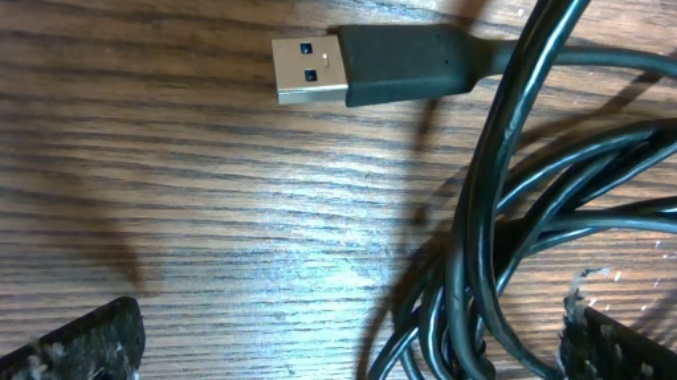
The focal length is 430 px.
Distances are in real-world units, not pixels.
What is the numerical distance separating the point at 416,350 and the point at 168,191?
8.2 cm

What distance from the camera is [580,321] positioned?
88mm

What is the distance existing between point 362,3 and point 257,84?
0.026m

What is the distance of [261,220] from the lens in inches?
3.99

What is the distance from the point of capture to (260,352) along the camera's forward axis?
12.0 centimetres

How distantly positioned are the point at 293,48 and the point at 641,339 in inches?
3.19

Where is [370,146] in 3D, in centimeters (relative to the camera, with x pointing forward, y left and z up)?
(9.6, -0.7, 1.0)

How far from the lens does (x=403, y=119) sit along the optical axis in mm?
94

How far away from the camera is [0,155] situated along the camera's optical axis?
88mm

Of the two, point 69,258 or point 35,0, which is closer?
point 35,0

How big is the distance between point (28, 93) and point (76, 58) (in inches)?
0.46

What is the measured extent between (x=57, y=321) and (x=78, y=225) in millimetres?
29

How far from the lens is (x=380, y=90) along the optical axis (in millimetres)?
79

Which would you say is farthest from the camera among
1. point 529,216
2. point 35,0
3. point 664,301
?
point 664,301

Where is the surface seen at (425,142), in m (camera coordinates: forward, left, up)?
(0.097, -0.020, 0.011)

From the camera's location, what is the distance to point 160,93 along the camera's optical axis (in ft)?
0.280

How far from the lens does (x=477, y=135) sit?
0.322 feet

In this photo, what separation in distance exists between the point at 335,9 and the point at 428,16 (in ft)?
0.062

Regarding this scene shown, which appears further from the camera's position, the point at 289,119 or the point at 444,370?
the point at 444,370

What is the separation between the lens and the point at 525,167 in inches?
3.90

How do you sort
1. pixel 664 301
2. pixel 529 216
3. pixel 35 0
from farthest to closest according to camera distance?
pixel 664 301, pixel 529 216, pixel 35 0

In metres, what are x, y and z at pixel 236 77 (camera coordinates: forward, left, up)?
(0.086, 0.020, 0.022)

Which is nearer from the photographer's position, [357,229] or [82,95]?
[82,95]
